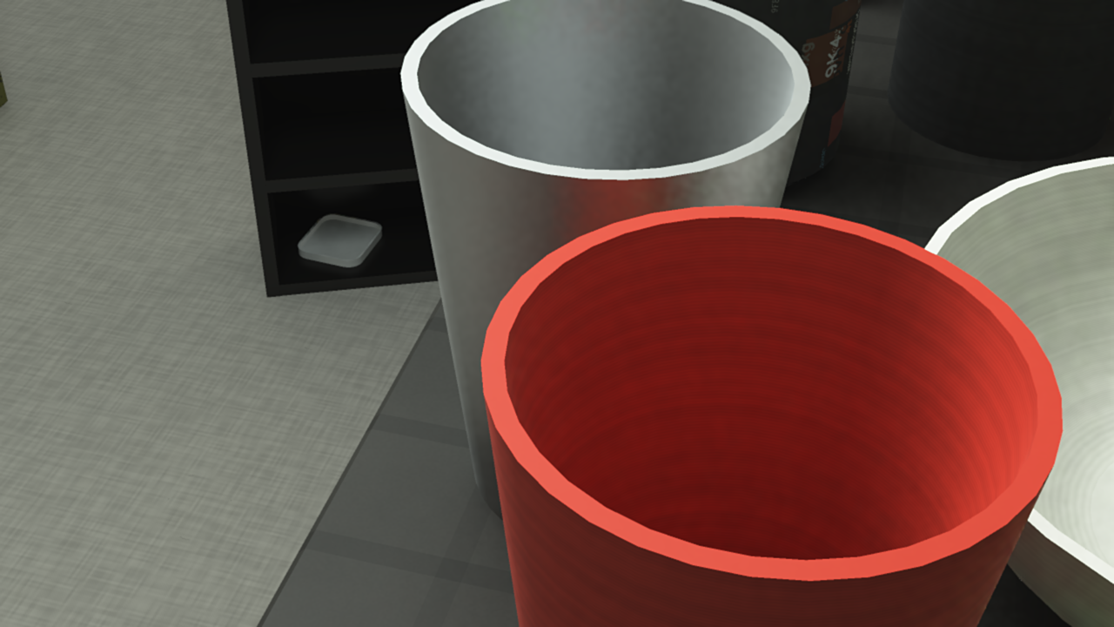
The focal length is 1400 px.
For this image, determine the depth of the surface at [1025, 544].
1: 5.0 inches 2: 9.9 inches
2
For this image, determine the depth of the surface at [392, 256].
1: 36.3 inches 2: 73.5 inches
2
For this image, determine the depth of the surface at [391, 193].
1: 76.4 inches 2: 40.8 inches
1
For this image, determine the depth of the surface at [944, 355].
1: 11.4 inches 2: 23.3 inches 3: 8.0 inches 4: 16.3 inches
3
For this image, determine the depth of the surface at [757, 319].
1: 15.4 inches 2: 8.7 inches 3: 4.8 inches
2
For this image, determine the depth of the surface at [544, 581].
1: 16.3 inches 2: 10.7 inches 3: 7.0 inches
3
